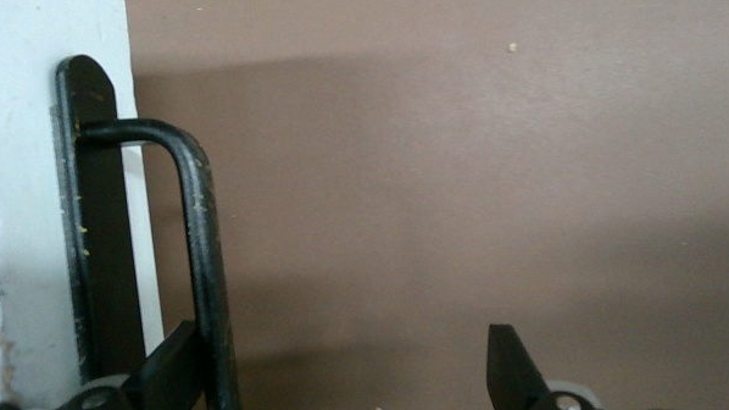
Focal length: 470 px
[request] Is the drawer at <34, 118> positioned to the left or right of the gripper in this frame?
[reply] left
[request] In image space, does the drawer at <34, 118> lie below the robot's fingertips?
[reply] no
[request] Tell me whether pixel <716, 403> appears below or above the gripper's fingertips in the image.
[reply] below
